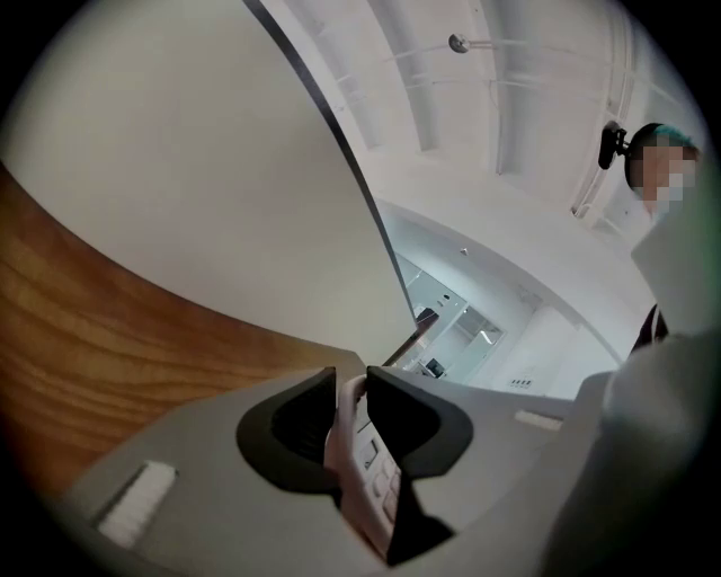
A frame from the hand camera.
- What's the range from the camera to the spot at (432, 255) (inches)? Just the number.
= 143.9
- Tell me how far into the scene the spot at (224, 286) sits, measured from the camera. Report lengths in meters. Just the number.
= 0.175
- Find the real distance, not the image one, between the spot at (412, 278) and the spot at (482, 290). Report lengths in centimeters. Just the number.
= 152.1
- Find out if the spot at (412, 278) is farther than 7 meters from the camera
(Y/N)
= N
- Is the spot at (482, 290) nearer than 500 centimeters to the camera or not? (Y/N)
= Y
